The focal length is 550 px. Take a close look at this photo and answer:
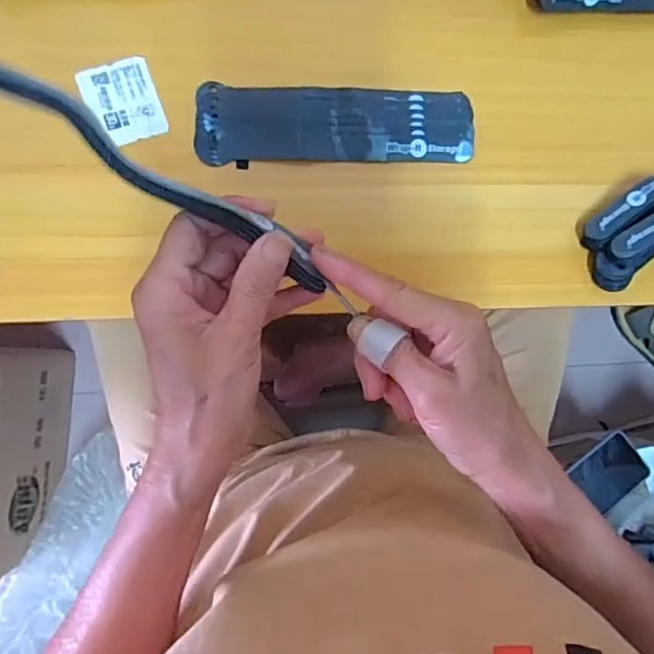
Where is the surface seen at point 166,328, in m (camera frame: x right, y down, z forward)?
(-0.069, 0.000, 0.248)

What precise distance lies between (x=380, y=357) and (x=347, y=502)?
128mm

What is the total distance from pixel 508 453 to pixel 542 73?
0.316 meters

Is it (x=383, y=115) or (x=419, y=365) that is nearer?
(x=419, y=365)

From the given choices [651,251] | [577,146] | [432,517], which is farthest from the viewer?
[577,146]

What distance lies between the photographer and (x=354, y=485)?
1.220 ft

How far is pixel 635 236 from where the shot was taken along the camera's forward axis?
14.54 inches

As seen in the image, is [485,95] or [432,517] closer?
[432,517]

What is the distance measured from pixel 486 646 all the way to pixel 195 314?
0.593ft

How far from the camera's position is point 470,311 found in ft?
0.862

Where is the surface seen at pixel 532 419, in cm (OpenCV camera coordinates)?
(21.2, 9.4, 55.3)

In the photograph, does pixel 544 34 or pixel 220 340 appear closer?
pixel 220 340

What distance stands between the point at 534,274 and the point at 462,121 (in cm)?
12.9

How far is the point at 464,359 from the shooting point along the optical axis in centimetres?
25.5

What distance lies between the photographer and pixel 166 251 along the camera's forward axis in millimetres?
254

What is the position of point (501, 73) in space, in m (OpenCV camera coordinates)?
(0.137, -0.199, 0.415)

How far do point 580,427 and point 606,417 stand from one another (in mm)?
55

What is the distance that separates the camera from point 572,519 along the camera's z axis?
27.1 centimetres

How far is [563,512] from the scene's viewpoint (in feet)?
0.874

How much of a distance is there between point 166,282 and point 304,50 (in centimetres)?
26.4

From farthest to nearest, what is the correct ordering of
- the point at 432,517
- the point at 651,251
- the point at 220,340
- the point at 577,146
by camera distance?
the point at 577,146 → the point at 651,251 → the point at 432,517 → the point at 220,340

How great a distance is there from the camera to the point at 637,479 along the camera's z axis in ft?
2.313

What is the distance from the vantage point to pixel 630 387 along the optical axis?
89.8 centimetres
